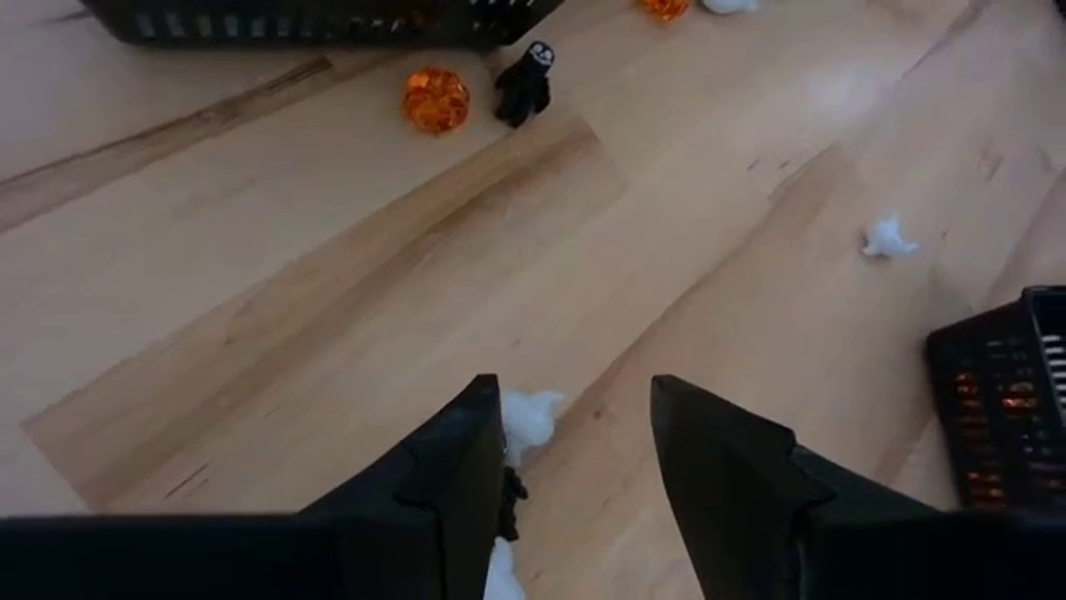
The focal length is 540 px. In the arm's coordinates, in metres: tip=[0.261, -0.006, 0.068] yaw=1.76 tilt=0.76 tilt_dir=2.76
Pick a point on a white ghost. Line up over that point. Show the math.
White ghost: at (886, 244)
Going straight down, the gripper lands at: (463, 418)
Error right in the image ≈ 0.221 m
Error up in the image ≈ 0.093 m
Image right, in the arm's axes = (cos(yaw), sin(yaw)) = (cos(1.76), sin(1.76)) = (-0.188, 0.982)
Image up, in the arm's axes = (-sin(yaw), cos(yaw)) = (-0.982, -0.188)
Move = error right × image right + error up × image up = 0.221 × (-0.188, 0.982) + 0.093 × (-0.982, -0.188) = (-0.133, 0.200) m
Goal = tip + move = (0.261, -0.006) + (-0.133, 0.200) = (0.128, 0.194) m
Distance to move = √((-0.133)² + 0.200²) = 0.240 m
Lined up to begin with (within 0.02 m)? 0.240 ≥ 0.02, so no
